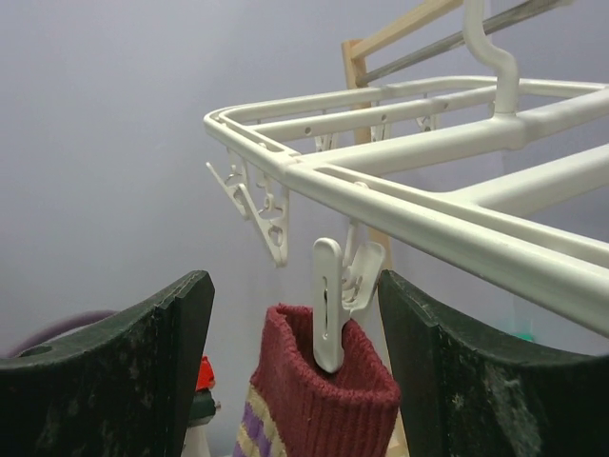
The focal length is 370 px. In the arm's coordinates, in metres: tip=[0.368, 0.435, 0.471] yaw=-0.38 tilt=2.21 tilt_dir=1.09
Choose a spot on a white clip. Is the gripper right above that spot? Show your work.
White clip: at (329, 303)
Going straight down, the gripper lands at: (300, 325)
Error right in the picture: about 0.013 m
Error up in the picture: about -0.005 m (as if seen from straight overhead; perspective puts the point's pixel above the landing spot)
Picture right, in the arm's axes = (cos(yaw), sin(yaw)) = (cos(-0.38), sin(-0.38)) = (0.929, -0.371)
Picture up, in the arm's axes = (-sin(yaw), cos(yaw)) = (0.371, 0.929)
Move = error right * picture right + error up * picture up = 0.013 * (0.929, -0.371) + (-0.005) * (0.371, 0.929) = (0.010, -0.009) m
Target = tip + move = (0.368, 0.435) + (0.010, -0.009) = (0.378, 0.426) m
Length of the move = sqrt(0.010^2 + (-0.009)^2) = 0.013 m
Lined up (within 0.02 m)? 0.013 < 0.02, so yes
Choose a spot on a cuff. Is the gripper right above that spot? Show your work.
Cuff: at (323, 395)
Going straight down, the gripper lands at: (300, 325)
Error right in the picture: about 0.007 m
Error up in the picture: about -0.039 m
Picture right, in the arm's axes = (cos(yaw), sin(yaw)) = (cos(-0.38), sin(-0.38)) = (0.929, -0.371)
Picture up, in the arm's axes = (-sin(yaw), cos(yaw)) = (0.371, 0.929)
Move = error right * picture right + error up * picture up = 0.007 * (0.929, -0.371) + (-0.039) * (0.371, 0.929) = (-0.008, -0.039) m
Target = tip + move = (0.368, 0.435) + (-0.008, -0.039) = (0.360, 0.396) m
Length of the move = sqrt((-0.008)^2 + (-0.039)^2) = 0.040 m
Lined up (within 0.02 m)? 0.040 >= 0.02, so no
